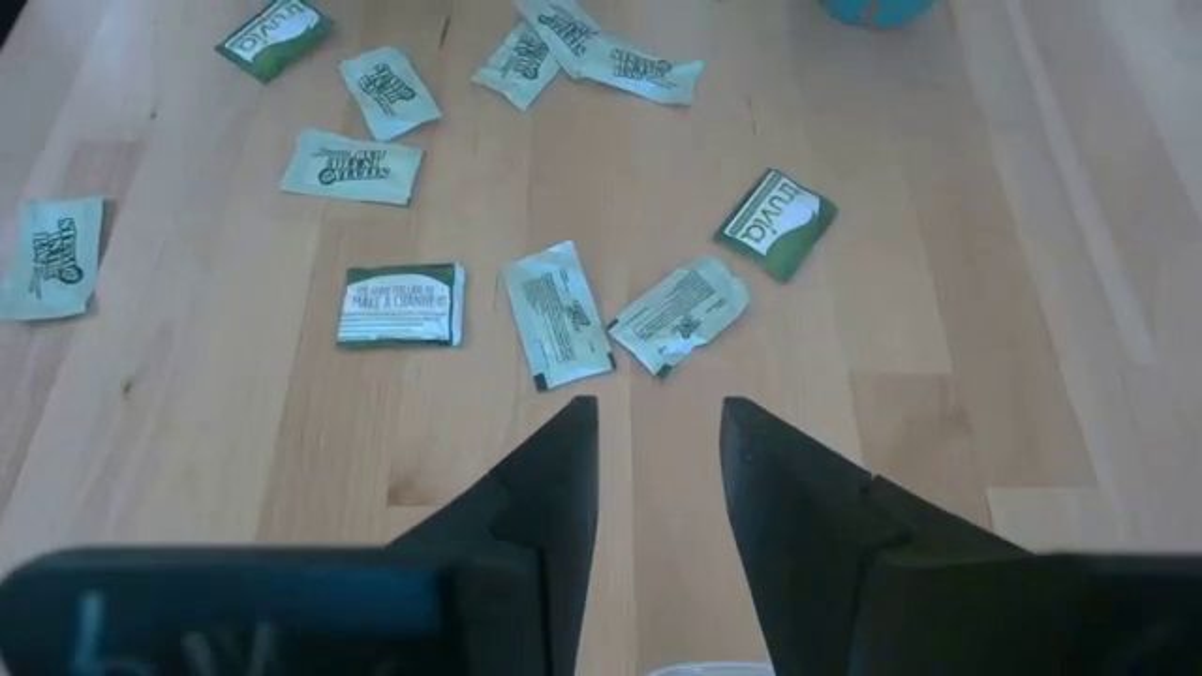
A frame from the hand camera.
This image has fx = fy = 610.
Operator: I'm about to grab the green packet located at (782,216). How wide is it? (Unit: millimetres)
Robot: That'd be about 39 millimetres.
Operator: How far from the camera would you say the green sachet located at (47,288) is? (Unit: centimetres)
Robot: 26.2 centimetres from the camera.
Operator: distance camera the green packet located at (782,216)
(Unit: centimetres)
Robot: About 28.9 centimetres.
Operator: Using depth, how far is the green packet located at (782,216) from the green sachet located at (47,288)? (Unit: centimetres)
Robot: Roughly 33.0 centimetres in a straight line.
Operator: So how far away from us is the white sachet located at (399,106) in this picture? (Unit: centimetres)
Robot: 30.9 centimetres, roughly.
